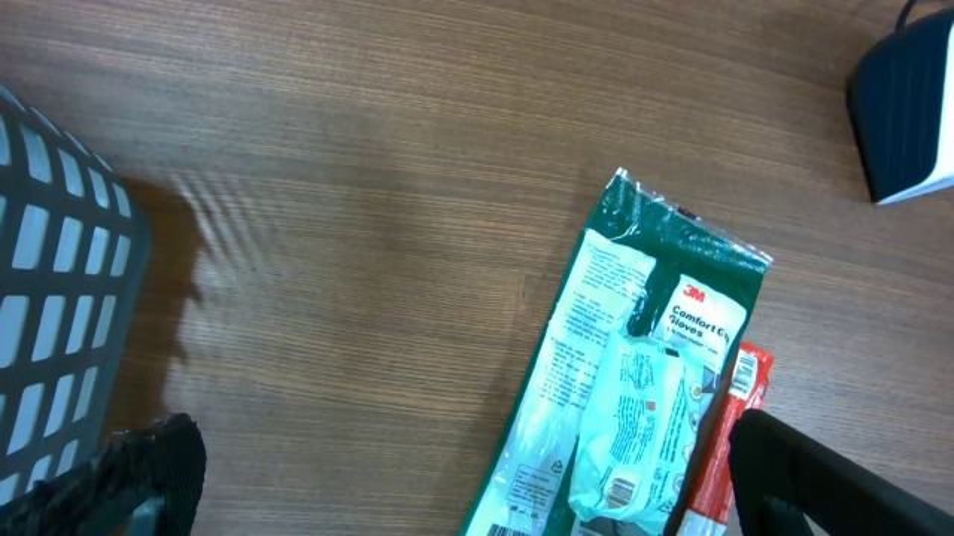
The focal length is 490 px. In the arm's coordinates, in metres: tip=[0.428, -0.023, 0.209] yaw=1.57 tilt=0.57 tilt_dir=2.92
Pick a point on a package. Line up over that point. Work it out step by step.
Package: at (661, 267)
Spot straight below the gripper: (426, 355)
Offset right in the image ~ 0.155 m
Offset up in the image ~ 0.060 m
Image right, in the arm's axes = (cos(yaw), sin(yaw)) = (cos(1.57), sin(1.57)) = (0.001, 1.000)
Image up, in the arm's axes = (-sin(yaw), cos(yaw)) = (-1.000, 0.001)
Move = offset right * image right + offset up * image up = 0.155 * (0.001, 1.000) + 0.060 * (-1.000, 0.001) = (-0.060, 0.155) m
New position = tip + move = (0.428, -0.023) + (-0.060, 0.155) = (0.368, 0.132) m
Distance to move = sqrt((-0.060)**2 + 0.155**2) = 0.166 m
Lined up before the move (within 0.02 m)? 0.166 >= 0.02, so no
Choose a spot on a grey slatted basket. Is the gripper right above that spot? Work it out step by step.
Grey slatted basket: at (75, 228)
Spot straight below the gripper: (426, 355)
Offset right in the image ~ -0.155 m
Offset up in the image ~ 0.060 m
Image right, in the arm's axes = (cos(yaw), sin(yaw)) = (cos(1.57), sin(1.57)) = (0.001, 1.000)
Image up, in the arm's axes = (-sin(yaw), cos(yaw)) = (-1.000, 0.001)
Move = offset right * image right + offset up * image up = -0.155 * (0.001, 1.000) + 0.060 * (-1.000, 0.001) = (-0.060, -0.155) m
New position = tip + move = (0.428, -0.023) + (-0.060, -0.155) = (0.368, -0.178) m
Distance to move = sqrt((-0.060)**2 + (-0.155)**2) = 0.166 m
Lined up (within 0.02 m)? 0.166 >= 0.02, so no
